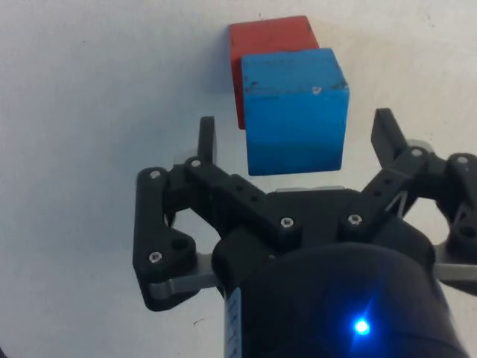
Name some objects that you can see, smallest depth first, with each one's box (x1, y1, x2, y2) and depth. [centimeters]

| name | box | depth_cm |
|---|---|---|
| blue cube | [241, 48, 349, 175] | 21.8 |
| red cube | [230, 16, 319, 129] | 27.0 |

